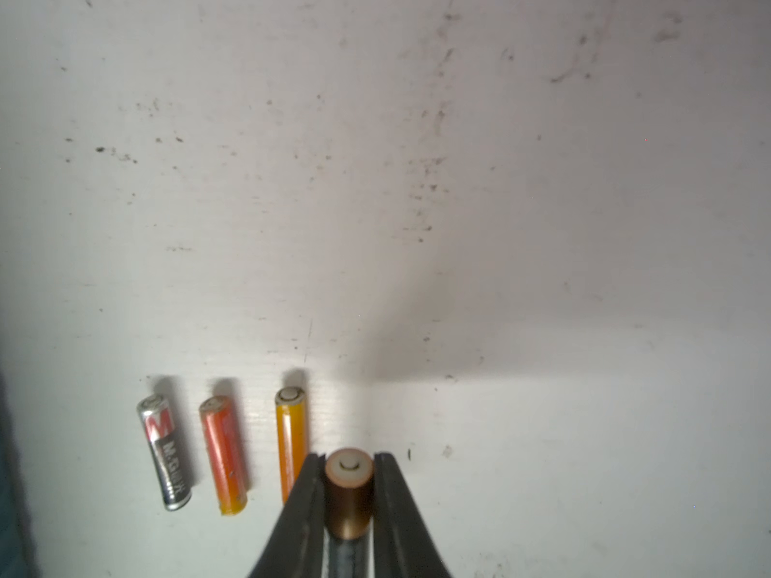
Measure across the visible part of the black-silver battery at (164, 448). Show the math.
Physical size ≈ 4.4 cm
Endpoints: (150, 396), (181, 507)
Size in pixels = √((181 − 150)² + (507 − 396)²) = 115 px
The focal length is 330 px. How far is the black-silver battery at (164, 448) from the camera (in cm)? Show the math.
Distance = focal length × physical size / size in pixels = 330 × 4.4 / 115 = 12.6 cm
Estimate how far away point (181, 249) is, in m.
0.11
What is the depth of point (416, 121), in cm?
9.6
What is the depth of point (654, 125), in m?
0.09
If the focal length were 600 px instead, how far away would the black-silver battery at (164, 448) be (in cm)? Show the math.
Distance = focal length × physical size / size in pixels = 600 × 4.4 / 115 = 23.0 cm
